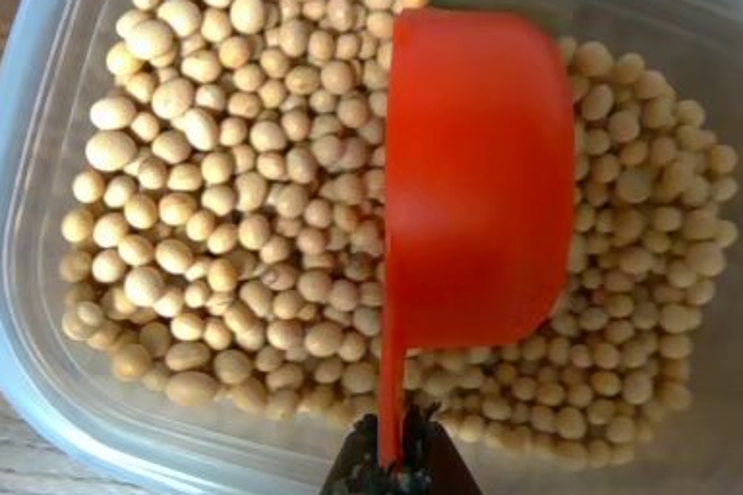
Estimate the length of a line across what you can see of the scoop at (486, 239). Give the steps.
Actual size ≈ 2.8 cm
Edge pixels: (385, 237), (567, 241)
Size in pixels = √((567 − 385)² + (241 − 237)²) = 182 px
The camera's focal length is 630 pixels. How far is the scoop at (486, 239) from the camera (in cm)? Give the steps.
Depth = focal length × actual size ÷ size in pixels = 630 × 2.8 ÷ 182 = 9.7 cm
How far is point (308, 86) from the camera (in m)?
0.129
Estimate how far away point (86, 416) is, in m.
0.109
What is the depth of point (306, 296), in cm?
13.0
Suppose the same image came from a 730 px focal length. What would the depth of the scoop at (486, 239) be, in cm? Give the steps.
Depth = focal length × actual size ÷ size in pixels = 730 × 2.8 ÷ 182 = 11.2 cm
